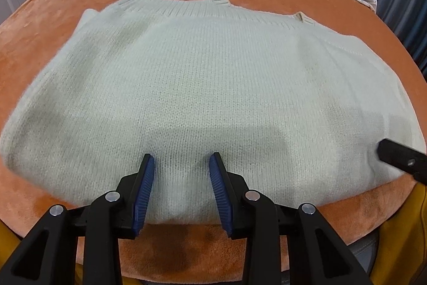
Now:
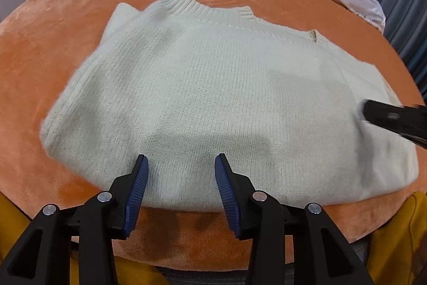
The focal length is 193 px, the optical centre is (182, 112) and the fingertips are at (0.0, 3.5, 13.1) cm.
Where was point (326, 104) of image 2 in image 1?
[319, 87]
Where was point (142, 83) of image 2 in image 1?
[96, 93]
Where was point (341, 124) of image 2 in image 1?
[336, 108]
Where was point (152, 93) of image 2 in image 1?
[107, 101]
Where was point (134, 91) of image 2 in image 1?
[88, 101]
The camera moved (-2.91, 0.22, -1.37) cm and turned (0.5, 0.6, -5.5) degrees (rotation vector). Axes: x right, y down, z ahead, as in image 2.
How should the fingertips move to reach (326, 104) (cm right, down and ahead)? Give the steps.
In image 1: (319, 87)
Lens distortion: too large to triangulate
Depth by eye ~ 15.2 cm
Right of the camera ~ 14.4 cm
Down from the camera ~ -0.9 cm
From the fingertips = (right, down, depth) - fingertips = (14.4, -0.9, 15.2) - (0.0, 3.5, 13.1) = (14.4, -4.4, 2.1) cm
If I closed now, would that point be between the fingertips? no
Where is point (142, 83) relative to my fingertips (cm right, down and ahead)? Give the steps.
In image 1: (96, 93)
Lens distortion: too large to triangulate
Depth by eye ~ 13.9 cm
Right of the camera = (x - centre x) * depth / focal length = (142 - 182) * 13.9 / 193 = -2.9 cm
Down from the camera = (y - centre y) * depth / focal length = (83 - 112) * 13.9 / 193 = -2.1 cm
From the fingertips = (right, down, depth) - fingertips = (-2.9, -2.1, 13.9) - (0.0, 3.5, 13.1) = (-2.9, -5.6, 0.8) cm
If I closed now, would that point be between the fingertips? no
